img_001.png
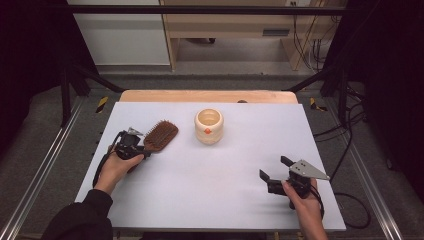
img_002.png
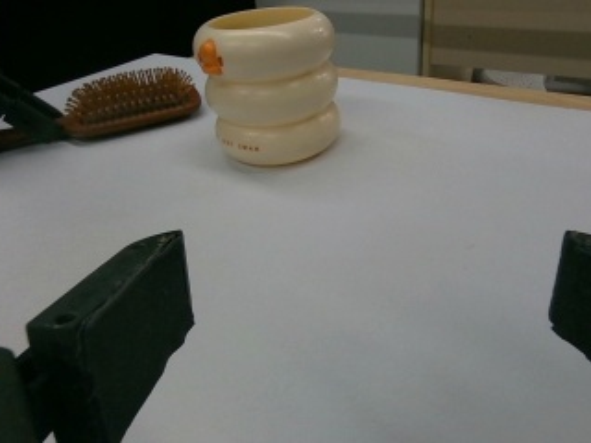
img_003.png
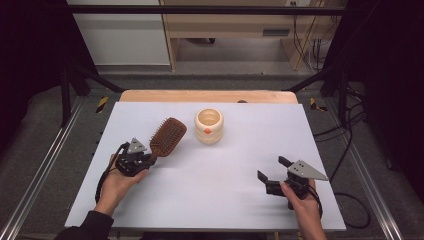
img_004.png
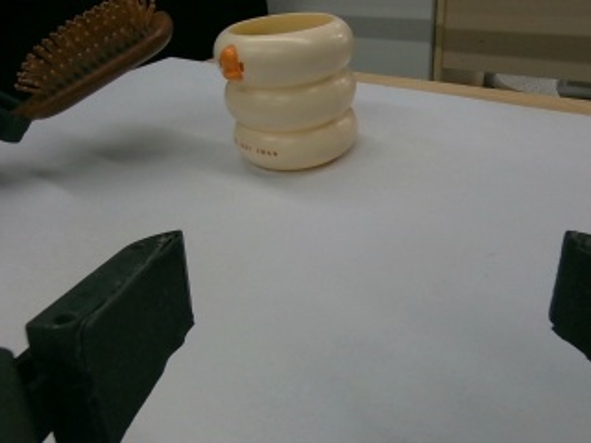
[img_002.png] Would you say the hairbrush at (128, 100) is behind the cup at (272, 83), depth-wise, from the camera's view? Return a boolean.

True

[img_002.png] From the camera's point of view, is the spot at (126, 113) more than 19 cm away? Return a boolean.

True

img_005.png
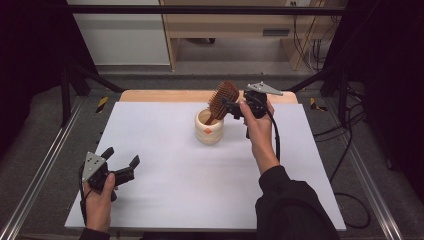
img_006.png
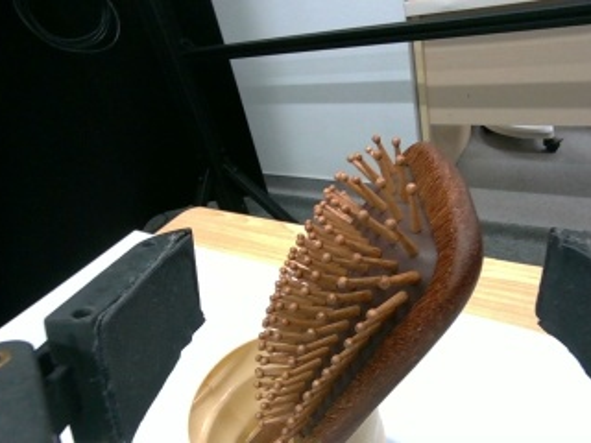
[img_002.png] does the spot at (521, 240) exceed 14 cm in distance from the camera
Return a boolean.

True

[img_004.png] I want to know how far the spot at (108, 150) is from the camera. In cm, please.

Approx. 40.0 cm

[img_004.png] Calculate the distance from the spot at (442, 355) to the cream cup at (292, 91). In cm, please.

Approx. 19.6 cm

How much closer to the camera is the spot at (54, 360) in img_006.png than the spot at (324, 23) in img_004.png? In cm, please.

23.5 cm

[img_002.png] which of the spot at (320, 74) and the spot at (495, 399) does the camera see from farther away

The spot at (320, 74)

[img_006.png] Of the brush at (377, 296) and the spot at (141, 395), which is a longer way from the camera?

The brush at (377, 296)

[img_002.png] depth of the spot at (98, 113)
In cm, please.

Approx. 40.1 cm

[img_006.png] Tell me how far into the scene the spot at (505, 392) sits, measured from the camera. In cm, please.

Approx. 26.1 cm

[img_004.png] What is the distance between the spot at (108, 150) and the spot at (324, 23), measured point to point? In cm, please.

Approx. 23.7 cm

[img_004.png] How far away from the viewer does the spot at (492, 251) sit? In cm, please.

Approx. 21.4 cm

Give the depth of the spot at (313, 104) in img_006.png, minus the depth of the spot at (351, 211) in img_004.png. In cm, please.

124.5 cm

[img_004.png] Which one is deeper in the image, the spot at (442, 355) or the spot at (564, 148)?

The spot at (564, 148)

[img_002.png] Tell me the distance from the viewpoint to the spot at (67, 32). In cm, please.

Approx. 130.8 cm

